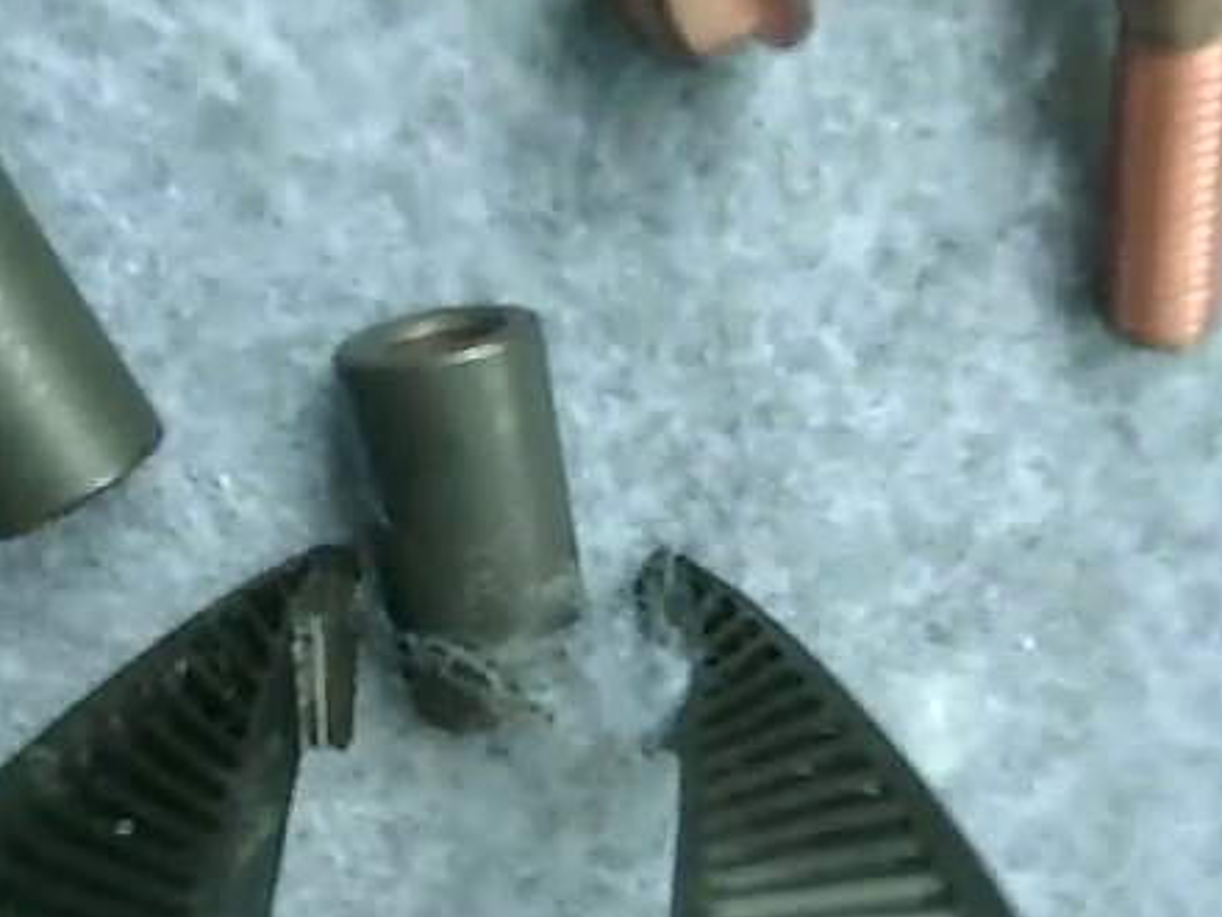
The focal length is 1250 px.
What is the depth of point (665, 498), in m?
0.118
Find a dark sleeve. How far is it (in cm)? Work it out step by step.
Position in the image: (465, 473)
Endpoints: (429, 309), (495, 724)
Size in pixels = sqrt((495 - 429)**2 + (724 - 309)**2) = 420 px
Actual size ~ 3.6 cm
Distance = focal length * actual size / size in pixels = 1250 * 3.6 / 420 = 10.7 cm
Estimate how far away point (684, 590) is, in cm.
11.5
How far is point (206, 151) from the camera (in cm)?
10.9
